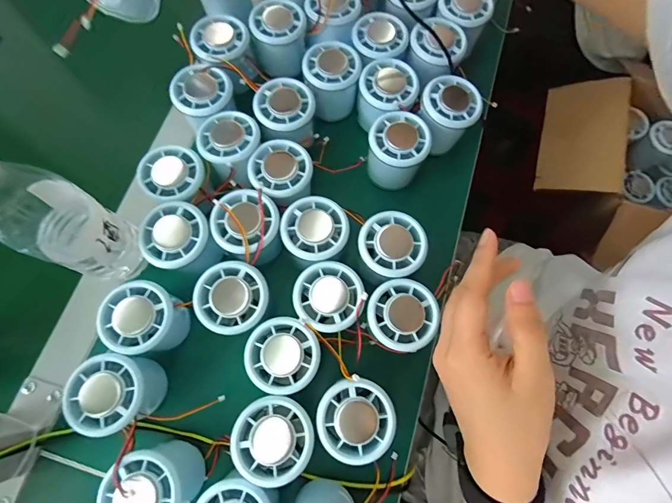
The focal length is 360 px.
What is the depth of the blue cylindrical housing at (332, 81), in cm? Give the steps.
Endpoints: (332, 41), (332, 122)
Physical size ≈ 8.5 cm
Size in the image = 122 - 41 = 81 px
Distance = focal length · physical size / size in the image = 360 · 8.5 / 81 = 37.8 cm
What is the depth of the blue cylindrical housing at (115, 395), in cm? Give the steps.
Endpoints: (62, 394), (166, 394)
Physical size ≈ 8.3 cm
Size in the image = 166 - 62 = 104 px
Distance = focal length · physical size / size in the image = 360 · 8.3 / 104 = 28.7 cm
